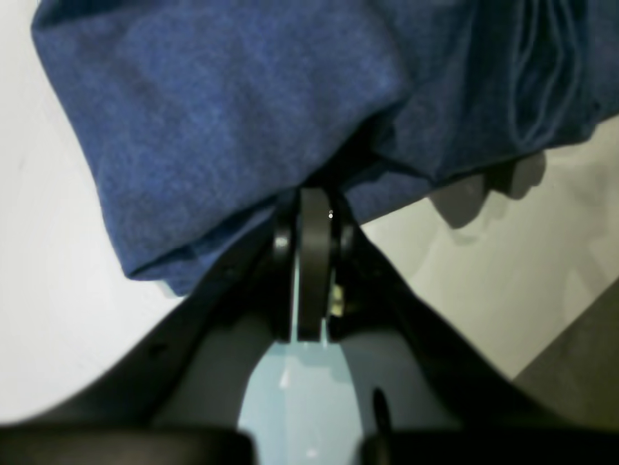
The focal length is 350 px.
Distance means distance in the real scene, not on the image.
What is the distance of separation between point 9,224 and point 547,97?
0.715 ft

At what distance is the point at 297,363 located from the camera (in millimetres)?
148

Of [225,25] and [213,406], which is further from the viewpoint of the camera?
[225,25]

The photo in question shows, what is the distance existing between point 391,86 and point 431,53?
1.21 inches

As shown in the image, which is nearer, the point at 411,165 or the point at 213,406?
the point at 213,406

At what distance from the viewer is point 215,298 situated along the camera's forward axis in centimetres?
7.3

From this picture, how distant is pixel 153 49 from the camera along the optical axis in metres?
0.132

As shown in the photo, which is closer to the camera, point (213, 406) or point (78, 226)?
point (213, 406)

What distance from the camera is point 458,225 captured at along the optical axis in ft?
0.496

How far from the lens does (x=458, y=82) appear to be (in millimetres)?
128

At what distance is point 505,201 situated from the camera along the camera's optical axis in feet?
0.495

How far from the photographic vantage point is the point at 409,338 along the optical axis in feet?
0.206

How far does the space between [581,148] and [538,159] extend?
0.020 metres

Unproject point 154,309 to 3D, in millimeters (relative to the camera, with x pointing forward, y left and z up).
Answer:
(149, 66, -33)

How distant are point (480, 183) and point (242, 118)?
4.06 inches

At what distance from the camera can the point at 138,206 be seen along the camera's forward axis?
0.411 ft

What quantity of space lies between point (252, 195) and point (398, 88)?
5.8 centimetres

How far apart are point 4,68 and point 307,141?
14.4 cm

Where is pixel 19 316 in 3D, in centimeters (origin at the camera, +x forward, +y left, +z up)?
(15.1, 12.6, -3.7)

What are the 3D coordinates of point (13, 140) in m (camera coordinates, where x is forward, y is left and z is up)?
(0.154, 0.130, 0.040)

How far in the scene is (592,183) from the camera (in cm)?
15.1
